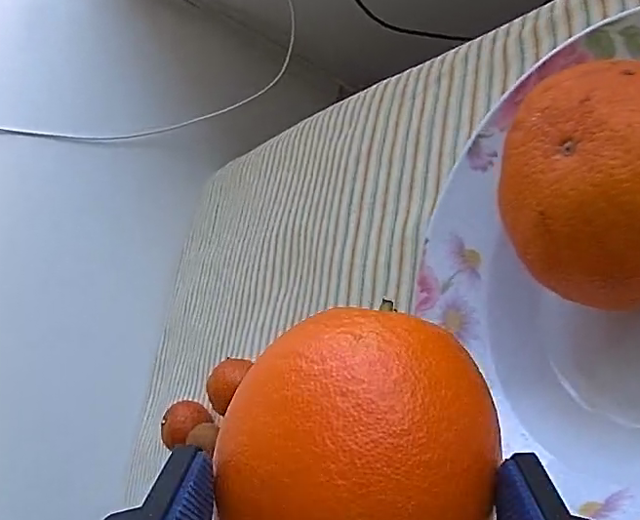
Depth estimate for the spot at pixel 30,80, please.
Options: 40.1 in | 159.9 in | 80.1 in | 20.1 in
20.1 in
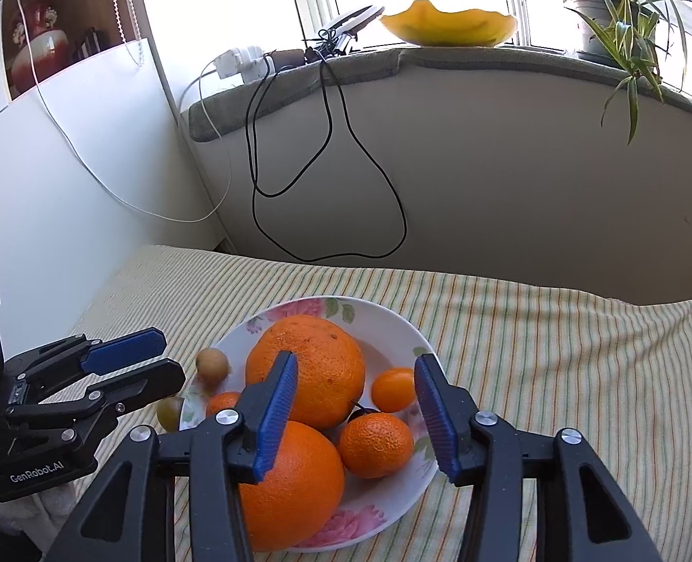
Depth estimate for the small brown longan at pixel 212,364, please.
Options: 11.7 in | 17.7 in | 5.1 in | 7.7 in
7.7 in
